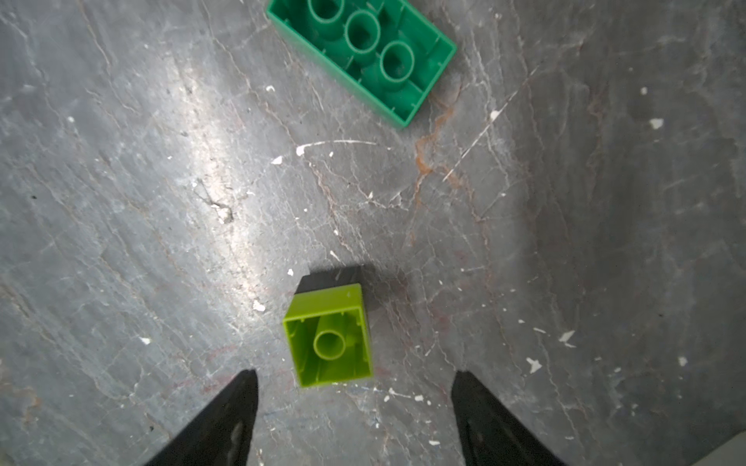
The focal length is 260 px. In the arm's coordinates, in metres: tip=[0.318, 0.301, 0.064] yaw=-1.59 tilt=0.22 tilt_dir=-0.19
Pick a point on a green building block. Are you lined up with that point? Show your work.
Green building block: pixel (374, 42)
Going straight down, the gripper lands at: (360, 342)
Gap right in the image ≈ 0.005 m
Gap up in the image ≈ 0.112 m
Image right, in the arm's axes = (cos(yaw), sin(yaw)) = (cos(-1.59), sin(-1.59)) = (-0.019, -1.000)
Image up, in the arm's axes = (-sin(yaw), cos(yaw)) = (1.000, -0.019)
Move = gap right × image right + gap up × image up = 0.005 × (-0.019, -1.000) + 0.112 × (1.000, -0.019) = (0.112, -0.007) m
Goal = tip + move = (0.318, 0.301) + (0.112, -0.007) = (0.430, 0.294) m
Distance to move = √(0.112² + (-0.007)²) = 0.112 m
Lined up (within 0.02 m)? 0.112 ≥ 0.02, so no
